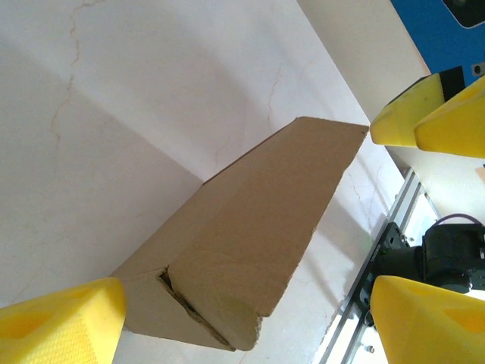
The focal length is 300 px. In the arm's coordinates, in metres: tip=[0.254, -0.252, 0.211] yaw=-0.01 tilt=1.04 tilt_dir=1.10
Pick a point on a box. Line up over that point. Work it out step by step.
Box: at (258, 243)
Where the gripper would land: (204, 298)
Error right in the image ≈ 0.019 m
Error up in the image ≈ 0.022 m
Image right, in the arm's axes = (cos(yaw), sin(yaw)) = (cos(-0.01), sin(-0.01)) = (1.000, -0.010)
Image up, in the arm's axes = (-sin(yaw), cos(yaw)) = (0.010, 1.000)
Move = error right · image right + error up · image up = 0.019 · (1.000, -0.010) + 0.022 · (0.010, 1.000) = (0.019, 0.022) m
Goal = tip + move = (0.254, -0.252) + (0.019, 0.022) = (0.273, -0.230) m
Length of the move = √(0.019² + 0.022²) = 0.029 m
Lined up already (within 0.02 m)? 0.029 ≥ 0.02, so no
